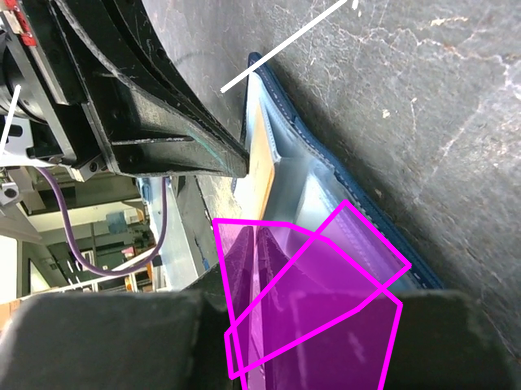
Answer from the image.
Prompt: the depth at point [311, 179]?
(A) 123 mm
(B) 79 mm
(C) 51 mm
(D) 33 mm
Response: (A)

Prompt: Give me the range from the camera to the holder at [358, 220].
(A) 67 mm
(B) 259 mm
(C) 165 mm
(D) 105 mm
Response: (D)

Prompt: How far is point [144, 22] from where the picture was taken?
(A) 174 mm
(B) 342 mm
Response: (A)

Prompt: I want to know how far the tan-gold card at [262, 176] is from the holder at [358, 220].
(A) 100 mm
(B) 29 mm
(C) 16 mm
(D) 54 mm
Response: (D)

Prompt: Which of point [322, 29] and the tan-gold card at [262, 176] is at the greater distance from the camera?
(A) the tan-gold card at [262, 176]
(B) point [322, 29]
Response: (A)

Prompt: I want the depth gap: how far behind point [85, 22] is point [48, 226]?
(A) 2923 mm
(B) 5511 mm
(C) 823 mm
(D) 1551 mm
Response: (B)

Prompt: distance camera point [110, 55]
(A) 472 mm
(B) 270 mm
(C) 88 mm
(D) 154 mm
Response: (D)

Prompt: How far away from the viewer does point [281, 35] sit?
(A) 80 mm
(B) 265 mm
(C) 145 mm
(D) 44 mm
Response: (C)

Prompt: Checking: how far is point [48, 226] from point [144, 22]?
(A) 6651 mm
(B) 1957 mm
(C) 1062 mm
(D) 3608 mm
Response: (A)

